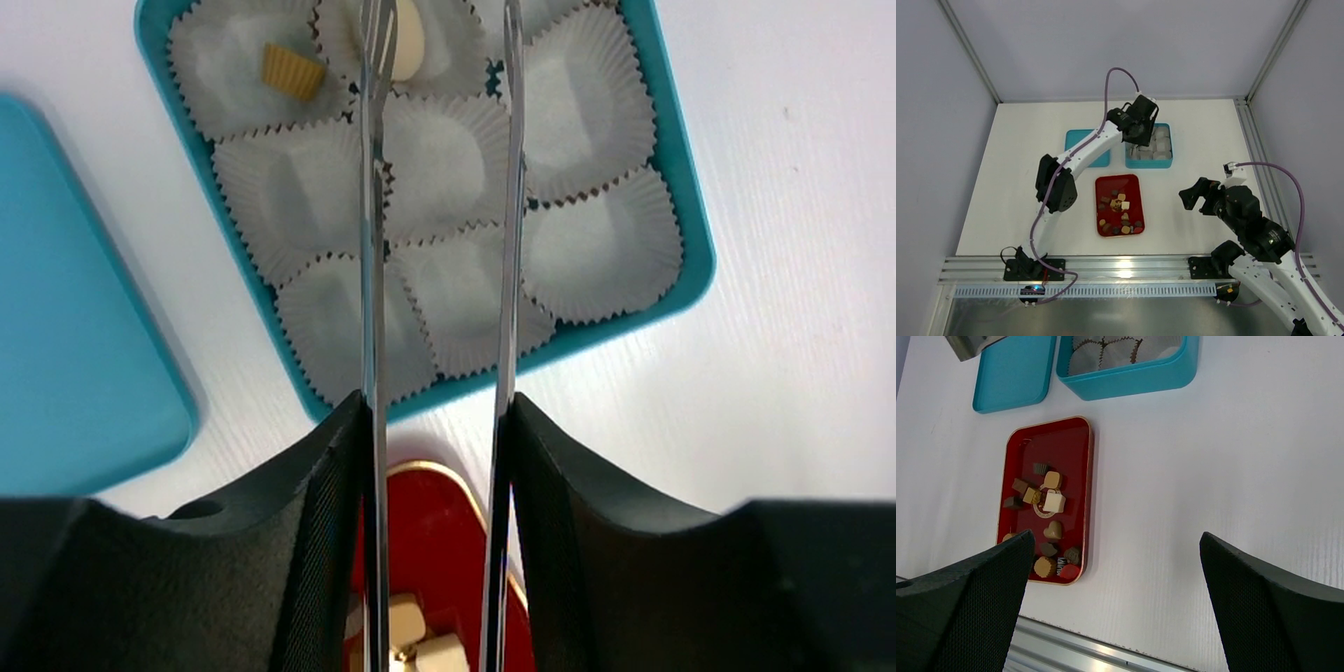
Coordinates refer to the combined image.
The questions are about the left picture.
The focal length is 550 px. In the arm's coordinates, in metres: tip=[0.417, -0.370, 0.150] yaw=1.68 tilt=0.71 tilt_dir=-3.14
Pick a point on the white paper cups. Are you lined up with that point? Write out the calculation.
White paper cups: pixel (588, 98)
Going straight down, the gripper lands at: (418, 339)
Offset right in the picture ≈ 0.078 m
Offset up in the picture ≈ 0.108 m
Picture right, in the arm's axes = (cos(yaw), sin(yaw)) = (cos(1.68), sin(1.68)) = (-0.109, 0.994)
Picture up, in the arm's axes = (-sin(yaw), cos(yaw)) = (-0.994, -0.109)
Move = offset right × picture right + offset up × picture up = 0.078 × (-0.109, 0.994) + 0.108 × (-0.994, -0.109) = (-0.116, 0.066) m
Goal = tip + move = (0.417, -0.370) + (-0.116, 0.066) = (0.301, -0.304) m
Distance to move = √((-0.116)² + 0.066²) = 0.133 m
Lined up (within 0.02 m)? 0.133 ≥ 0.02, so no
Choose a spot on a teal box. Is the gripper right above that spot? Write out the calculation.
Teal box: pixel (686, 210)
Going straight down, the gripper lands at: (418, 339)
Offset right in the picture ≈ 0.115 m
Offset up in the picture ≈ 0.058 m
Picture right, in the arm's axes = (cos(yaw), sin(yaw)) = (cos(1.68), sin(1.68)) = (-0.109, 0.994)
Picture up, in the arm's axes = (-sin(yaw), cos(yaw)) = (-0.994, -0.109)
Move = offset right × picture right + offset up × picture up = 0.115 × (-0.109, 0.994) + 0.058 × (-0.994, -0.109) = (-0.070, 0.108) m
Goal = tip + move = (0.417, -0.370) + (-0.070, 0.108) = (0.347, -0.262) m
Distance to move = √((-0.070)² + 0.108²) = 0.129 m
Lined up (within 0.02 m)? 0.129 ≥ 0.02, so no
